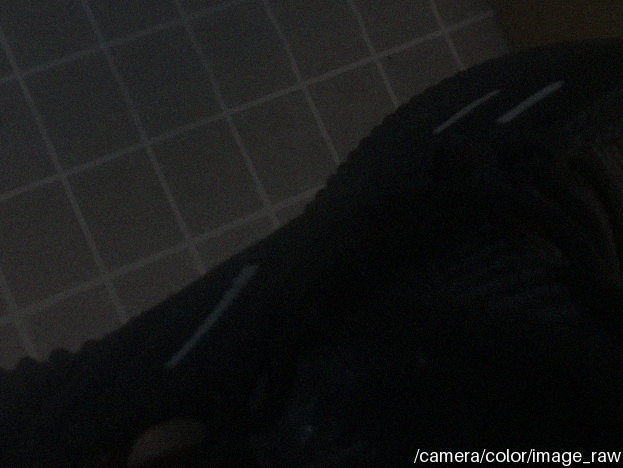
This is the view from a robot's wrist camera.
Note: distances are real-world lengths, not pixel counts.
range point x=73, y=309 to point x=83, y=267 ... 0.7 in.
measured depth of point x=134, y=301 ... 13.8 in.
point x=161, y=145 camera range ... 14.4 in.
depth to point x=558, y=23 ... 14.8 in.
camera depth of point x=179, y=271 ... 14.1 in.
